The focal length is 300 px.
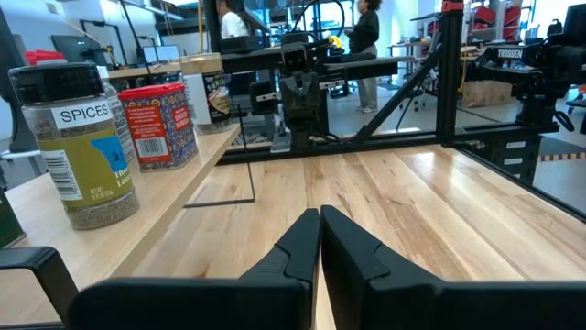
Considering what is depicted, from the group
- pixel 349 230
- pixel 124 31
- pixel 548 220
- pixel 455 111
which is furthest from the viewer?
pixel 124 31

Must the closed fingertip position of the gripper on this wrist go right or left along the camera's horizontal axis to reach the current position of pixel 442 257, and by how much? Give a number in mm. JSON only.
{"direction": "right", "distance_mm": 159}

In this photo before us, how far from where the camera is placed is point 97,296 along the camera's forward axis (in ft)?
0.12

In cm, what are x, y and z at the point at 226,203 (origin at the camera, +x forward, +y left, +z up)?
(55.2, 12.8, -6.5)

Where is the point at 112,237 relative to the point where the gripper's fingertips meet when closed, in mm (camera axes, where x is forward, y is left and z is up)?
(82, 129, -26)

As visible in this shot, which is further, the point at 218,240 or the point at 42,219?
the point at 218,240

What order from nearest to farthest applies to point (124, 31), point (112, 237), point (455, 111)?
point (112, 237), point (455, 111), point (124, 31)

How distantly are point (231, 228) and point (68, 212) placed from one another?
0.28 metres

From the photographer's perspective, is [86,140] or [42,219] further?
[42,219]

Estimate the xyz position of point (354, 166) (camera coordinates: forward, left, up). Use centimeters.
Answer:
(66.8, -13.4, 0.4)

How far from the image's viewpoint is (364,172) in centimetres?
62.5

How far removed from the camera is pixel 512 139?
0.82 metres

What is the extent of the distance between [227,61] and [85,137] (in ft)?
2.69

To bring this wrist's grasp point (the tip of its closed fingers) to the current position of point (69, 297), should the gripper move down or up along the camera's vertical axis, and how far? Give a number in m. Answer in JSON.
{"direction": "down", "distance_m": 0.039}

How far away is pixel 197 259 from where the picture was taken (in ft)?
1.30

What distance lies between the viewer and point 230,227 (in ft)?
1.52

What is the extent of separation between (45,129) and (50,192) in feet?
0.40

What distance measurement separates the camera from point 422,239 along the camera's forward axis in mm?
374

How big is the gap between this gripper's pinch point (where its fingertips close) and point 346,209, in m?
0.38

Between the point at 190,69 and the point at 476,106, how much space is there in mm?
4269

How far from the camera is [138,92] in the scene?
11.15 inches

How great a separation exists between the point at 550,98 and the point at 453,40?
13.10 inches

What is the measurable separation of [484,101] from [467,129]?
366.0 cm

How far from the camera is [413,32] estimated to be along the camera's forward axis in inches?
183.67

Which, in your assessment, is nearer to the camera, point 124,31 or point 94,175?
point 94,175

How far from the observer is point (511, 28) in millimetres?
4404

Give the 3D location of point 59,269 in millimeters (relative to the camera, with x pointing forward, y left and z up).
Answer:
(130, 104, -45)
